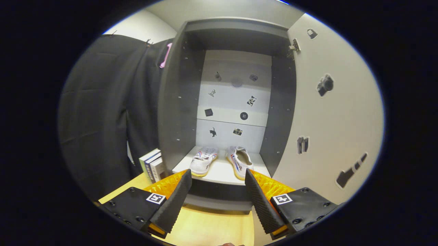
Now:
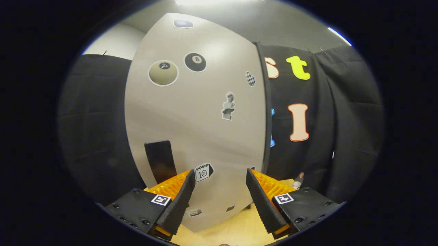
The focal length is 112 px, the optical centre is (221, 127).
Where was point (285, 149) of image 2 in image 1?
hidden
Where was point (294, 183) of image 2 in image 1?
hidden
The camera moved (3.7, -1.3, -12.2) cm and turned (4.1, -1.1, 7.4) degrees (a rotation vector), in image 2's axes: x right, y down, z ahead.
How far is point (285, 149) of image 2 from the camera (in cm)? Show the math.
In image 1: hidden, so can't triangulate
Depth by eye ≈ 76.4 cm
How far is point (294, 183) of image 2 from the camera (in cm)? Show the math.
In image 1: hidden, so can't triangulate
Depth by eye ≈ 54.1 cm
